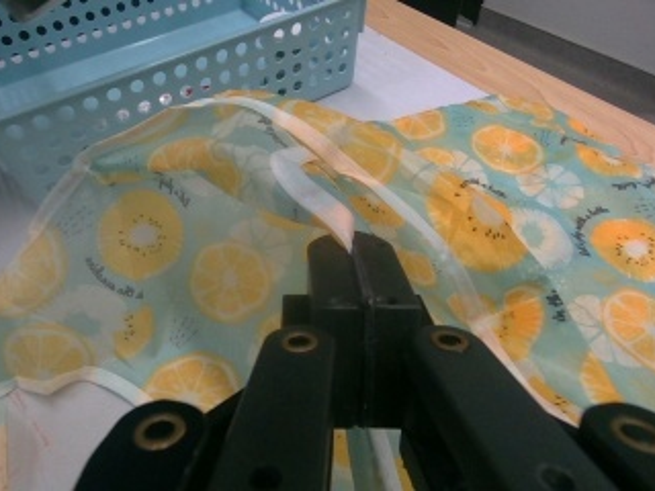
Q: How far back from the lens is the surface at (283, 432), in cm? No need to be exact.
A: about 5 cm
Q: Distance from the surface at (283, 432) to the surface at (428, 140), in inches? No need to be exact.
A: about 12 in
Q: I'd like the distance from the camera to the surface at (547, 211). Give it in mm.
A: about 294 mm
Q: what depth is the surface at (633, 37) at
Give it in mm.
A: about 1399 mm
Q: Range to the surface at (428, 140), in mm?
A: about 335 mm
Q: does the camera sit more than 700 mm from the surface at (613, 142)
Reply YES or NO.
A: NO
